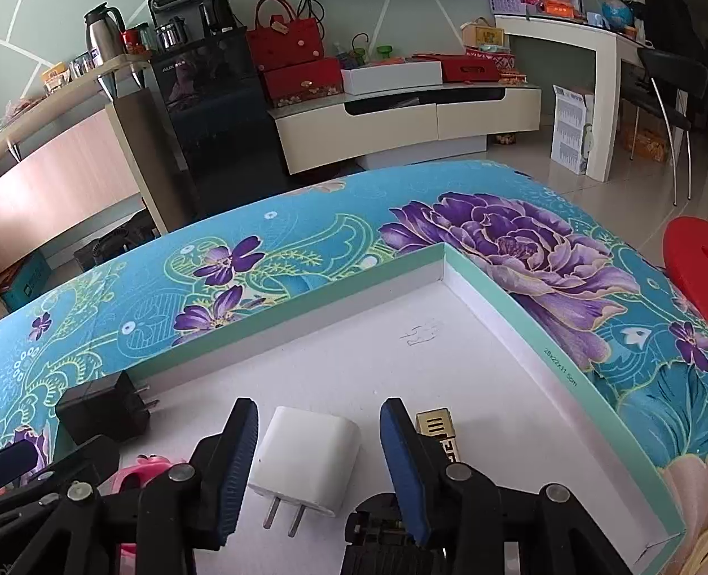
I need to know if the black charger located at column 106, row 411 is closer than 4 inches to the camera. nope
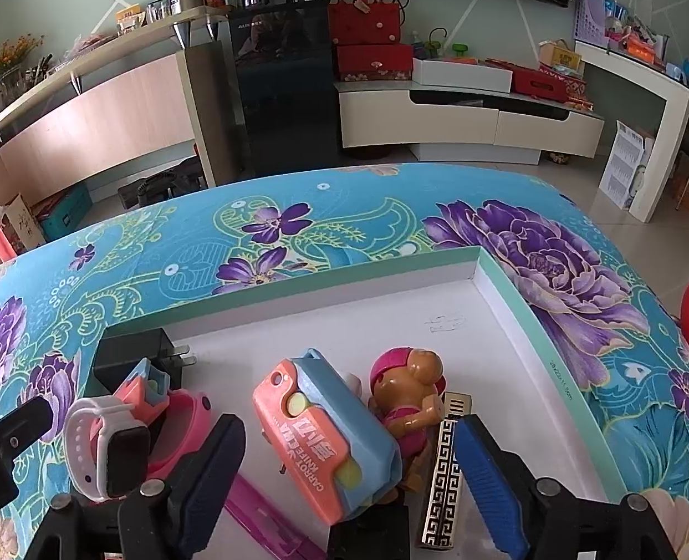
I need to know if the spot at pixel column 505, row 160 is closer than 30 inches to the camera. nope
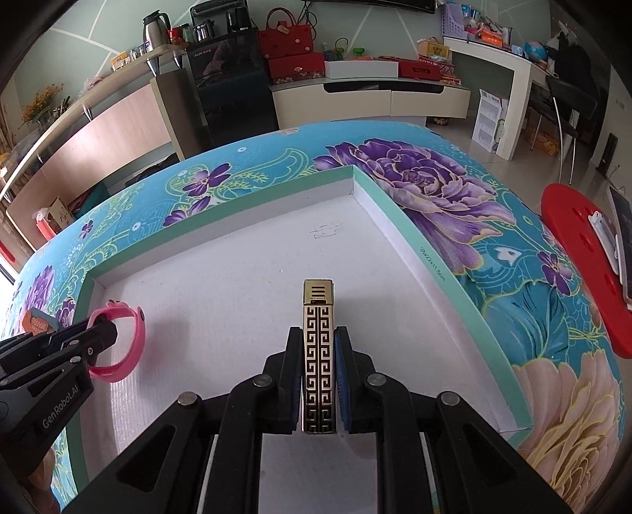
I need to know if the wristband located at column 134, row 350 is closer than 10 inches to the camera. yep
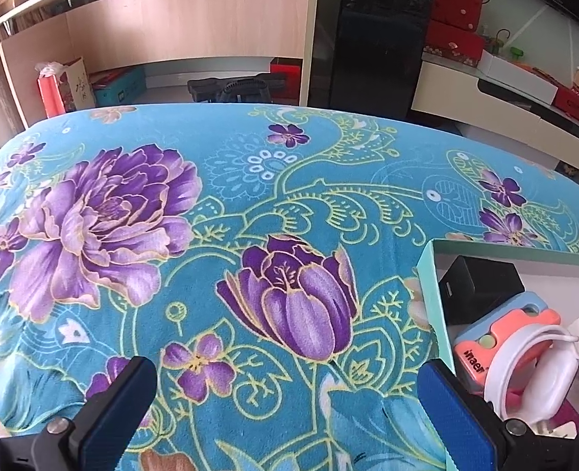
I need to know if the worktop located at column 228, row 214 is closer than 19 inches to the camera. yep
